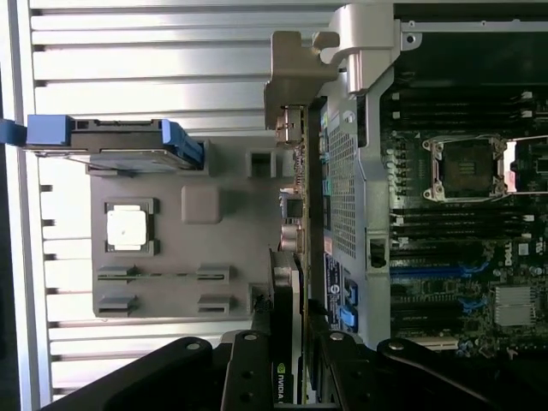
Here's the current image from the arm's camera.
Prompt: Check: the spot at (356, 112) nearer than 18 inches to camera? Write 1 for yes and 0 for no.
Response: 1

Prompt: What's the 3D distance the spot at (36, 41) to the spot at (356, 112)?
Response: 15.2 inches

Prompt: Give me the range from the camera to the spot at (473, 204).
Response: 15.2 inches

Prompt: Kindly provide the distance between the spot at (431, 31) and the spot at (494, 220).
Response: 10.0 inches

